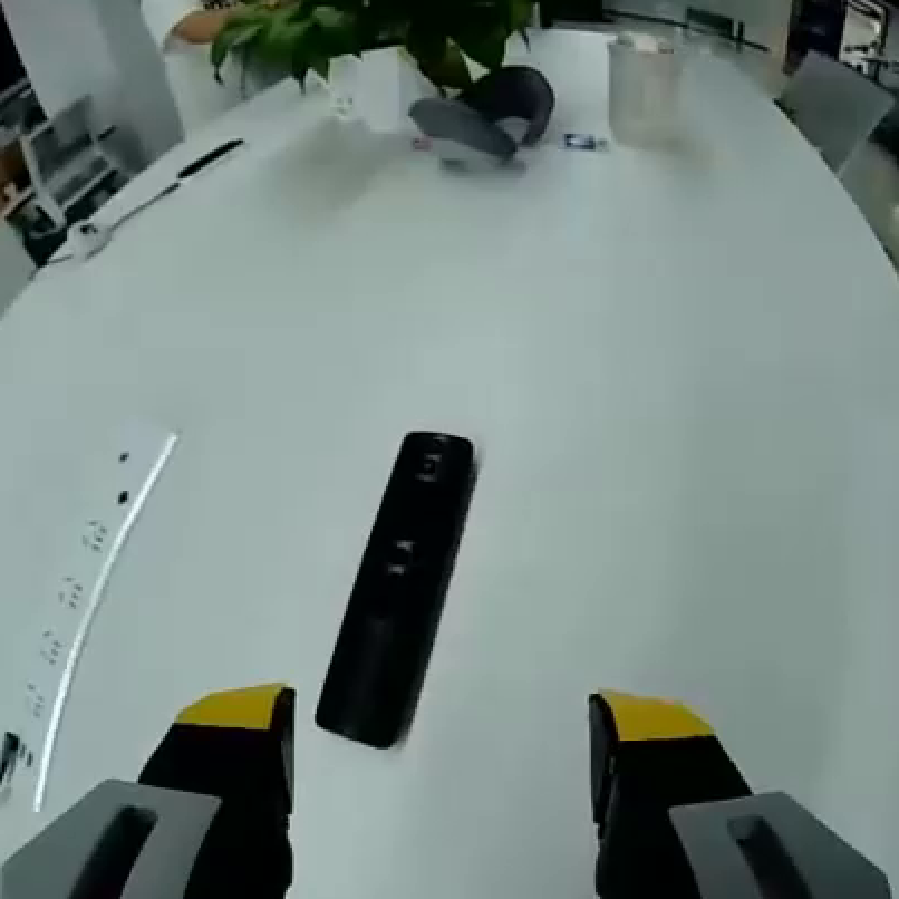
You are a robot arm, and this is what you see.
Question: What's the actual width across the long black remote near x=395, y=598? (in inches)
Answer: That'd be about 1.6 inches.

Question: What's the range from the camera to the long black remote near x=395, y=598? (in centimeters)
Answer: The camera is 20.3 centimeters from the long black remote near x=395, y=598.

